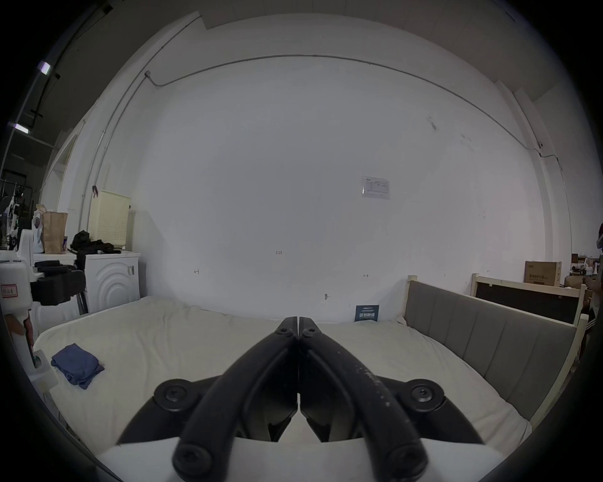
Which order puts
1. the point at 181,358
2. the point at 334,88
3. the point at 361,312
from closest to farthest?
the point at 181,358 < the point at 361,312 < the point at 334,88

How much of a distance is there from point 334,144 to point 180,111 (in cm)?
171.6

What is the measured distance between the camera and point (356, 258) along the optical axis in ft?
3.92

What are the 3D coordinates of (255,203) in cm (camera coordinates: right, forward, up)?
(-33.1, 122.8, 27.4)

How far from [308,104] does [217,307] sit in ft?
5.98

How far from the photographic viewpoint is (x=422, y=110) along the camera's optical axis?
123.2cm

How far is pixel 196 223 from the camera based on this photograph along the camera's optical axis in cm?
123.3

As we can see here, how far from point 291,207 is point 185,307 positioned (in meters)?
1.05

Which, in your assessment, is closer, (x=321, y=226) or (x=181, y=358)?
(x=181, y=358)

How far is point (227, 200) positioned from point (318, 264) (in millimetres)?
811

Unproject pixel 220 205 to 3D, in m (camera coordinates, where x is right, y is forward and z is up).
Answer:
(-0.606, 1.234, 0.269)

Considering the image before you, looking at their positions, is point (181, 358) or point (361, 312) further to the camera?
point (361, 312)

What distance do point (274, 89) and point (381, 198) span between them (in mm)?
1389

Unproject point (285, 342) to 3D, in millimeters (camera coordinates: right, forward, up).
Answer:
(-8, 81, -51)

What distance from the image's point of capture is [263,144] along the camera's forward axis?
1247 mm

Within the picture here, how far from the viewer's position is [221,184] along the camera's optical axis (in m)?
1.24

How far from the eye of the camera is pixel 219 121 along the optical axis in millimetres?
1269

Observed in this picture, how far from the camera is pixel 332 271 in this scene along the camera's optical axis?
119.3 centimetres

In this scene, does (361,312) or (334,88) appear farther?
(334,88)

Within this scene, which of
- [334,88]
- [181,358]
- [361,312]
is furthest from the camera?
[334,88]

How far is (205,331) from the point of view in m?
0.79

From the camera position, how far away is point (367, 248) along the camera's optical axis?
1.20 metres

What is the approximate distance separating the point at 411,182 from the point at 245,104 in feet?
5.28
